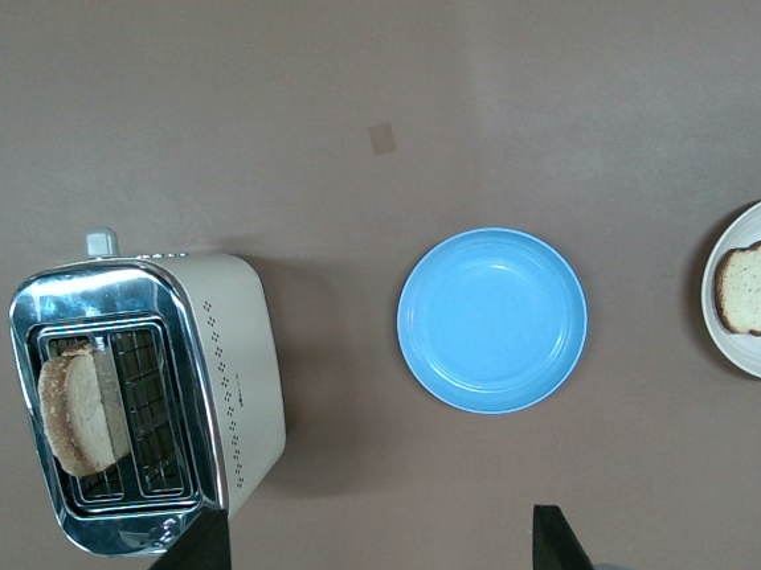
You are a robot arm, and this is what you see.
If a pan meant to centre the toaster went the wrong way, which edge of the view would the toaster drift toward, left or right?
left
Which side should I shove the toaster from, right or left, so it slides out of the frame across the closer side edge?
right
